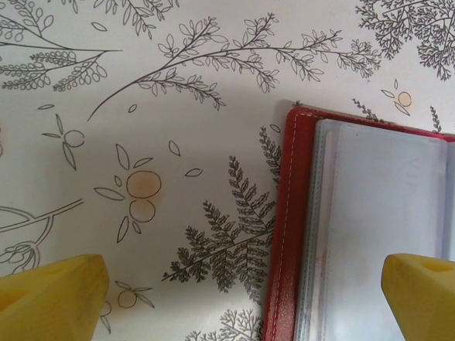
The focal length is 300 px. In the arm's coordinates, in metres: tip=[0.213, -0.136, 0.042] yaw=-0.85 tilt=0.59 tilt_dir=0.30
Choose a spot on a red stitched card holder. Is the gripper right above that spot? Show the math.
Red stitched card holder: pixel (302, 121)
Going straight down, the gripper lands at: (236, 246)
Error right in the picture ≈ 0.029 m
Error up in the picture ≈ 0.051 m
Picture right, in the arm's axes = (cos(yaw), sin(yaw)) = (cos(-0.85), sin(-0.85)) = (0.660, -0.751)
Picture up, in the arm's axes = (-sin(yaw), cos(yaw)) = (0.751, 0.660)
Move = error right · picture right + error up · picture up = 0.029 · (0.660, -0.751) + 0.051 · (0.751, 0.660) = (0.057, 0.012) m
Goal = tip + move = (0.213, -0.136) + (0.057, 0.012) = (0.270, -0.124) m
Length of the move = √(0.057² + 0.012²) = 0.058 m
Lined up (within 0.02 m)? 0.058 ≥ 0.02, so no
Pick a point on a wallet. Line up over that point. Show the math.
Wallet: pixel (370, 189)
Going straight down, the gripper lands at: (236, 246)
Error right in the picture ≈ 0.063 m
Error up in the picture ≈ 0.020 m
Picture right, in the arm's axes = (cos(yaw), sin(yaw)) = (cos(-0.85), sin(-0.85)) = (0.660, -0.751)
Picture up, in the arm's axes = (-sin(yaw), cos(yaw)) = (0.751, 0.660)
Move = error right · picture right + error up · picture up = 0.063 · (0.660, -0.751) + 0.020 · (0.751, 0.660) = (0.057, -0.034) m
Goal = tip + move = (0.213, -0.136) + (0.057, -0.034) = (0.270, -0.170) m
Length of the move = √(0.057² + (-0.034)²) = 0.066 m
Already lined up (within 0.02 m)? 0.066 ≥ 0.02, so no
